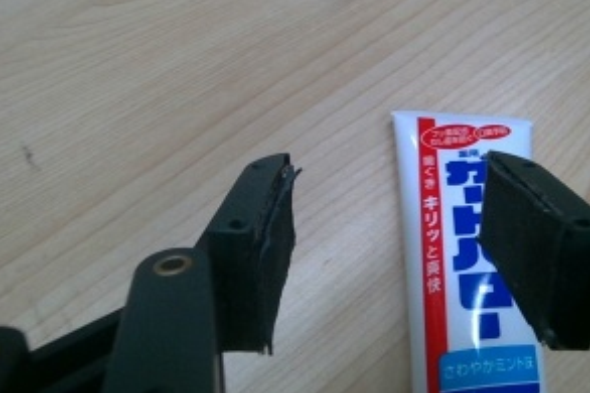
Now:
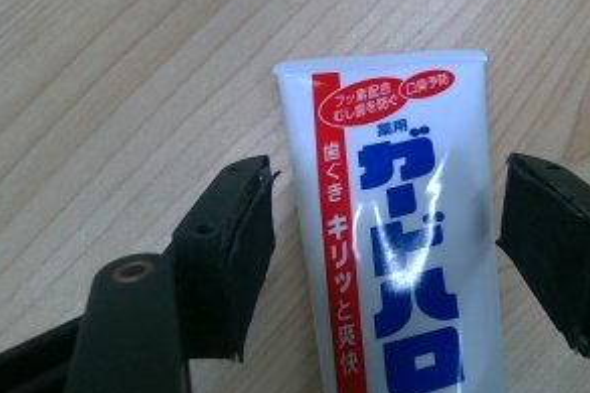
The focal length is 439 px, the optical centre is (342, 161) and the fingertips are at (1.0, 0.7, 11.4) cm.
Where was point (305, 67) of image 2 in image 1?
[412, 113]
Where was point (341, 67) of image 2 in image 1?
[436, 116]
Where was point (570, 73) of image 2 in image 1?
out of view
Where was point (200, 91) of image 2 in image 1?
[337, 123]
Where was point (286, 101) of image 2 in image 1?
[398, 131]
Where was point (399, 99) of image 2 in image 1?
[473, 138]
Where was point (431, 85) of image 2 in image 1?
[495, 133]
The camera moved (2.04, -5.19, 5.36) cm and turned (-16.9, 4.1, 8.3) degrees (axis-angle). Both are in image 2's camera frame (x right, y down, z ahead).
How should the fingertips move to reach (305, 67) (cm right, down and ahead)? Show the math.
Match in image 1: (412, 113)
Lens distortion: small
With the camera's turn undone = (412, 113) rotated by (16.9, -4.1, -8.3) degrees = (366, -34)
Disparity in y = -34 - 67 = -101 px
Pixels from centre = -34 - 161 = -195 px
Depth = (focal length × move down - pixels from centre × move ahead) / disparity = (439 × (-5.19) - (-195) × 5.36) / (-101) = (-2278.41 - (-1045.2)) / (-101) = -1233.21 / (-101) = 12.2 cm
Right of the camera = (x - centre x) × depth / focal length = (305 - 342) × 12.2 / 439 = -1.0 cm
Down from the camera = (y - centre y) × depth / focal length = (67 - 161) × 12.2 / 439 = -2.6 cm
Offset = (right, down, depth) - fingertips = (-1.0, -2.6, 12.2) - (1.0, 0.7, 11.4) = (-2.0, -3.3, 0.8) cm
Would closing now pinch that exact spot? no
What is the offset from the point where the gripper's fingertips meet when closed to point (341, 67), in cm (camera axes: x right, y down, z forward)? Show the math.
Match in image 1: (436, 116)
Lens distortion: small
With the camera's turn undone = (436, 116) rotated by (16.9, -4.1, -8.3) degrees = (392, -33)
Disparity in y = -33 - 67 = -100 px
Pixels from centre = -33 - 161 = -194 px
Depth = (focal length × move down - pixels from centre × move ahead) / disparity = (439 × (-5.19) - (-194) × 5.36) / (-100) = (-2278.41 - (-1039.84)) / (-100) = -1238.57 / (-100) = 12.4 cm
Right of the camera = (x - centre x) × depth / focal length = (341 - 342) × 12.4 / 439 = 0.0 cm
Down from the camera = (y - centre y) × depth / focal length = (67 - 161) × 12.4 / 439 = -2.7 cm
Offset = (right, down, depth) - fingertips = (0.0, -2.7, 12.4) - (1.0, 0.7, 11.4) = (-1.0, -3.4, 1.0) cm
Would closing now pinch that exact spot? no
